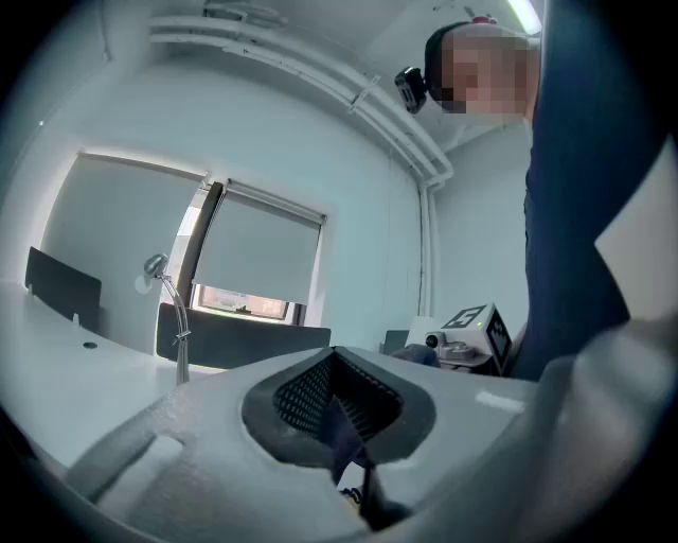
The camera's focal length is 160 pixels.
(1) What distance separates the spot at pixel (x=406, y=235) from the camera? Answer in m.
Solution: 1.44 meters
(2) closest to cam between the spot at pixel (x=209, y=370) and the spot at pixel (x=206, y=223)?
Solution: the spot at pixel (x=209, y=370)
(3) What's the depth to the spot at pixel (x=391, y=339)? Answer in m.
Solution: 1.00 meters
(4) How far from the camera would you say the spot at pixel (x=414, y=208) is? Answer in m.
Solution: 1.61 meters
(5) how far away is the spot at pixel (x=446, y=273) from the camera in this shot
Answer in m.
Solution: 1.50 meters
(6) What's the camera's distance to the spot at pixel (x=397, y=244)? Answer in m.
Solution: 1.34 meters
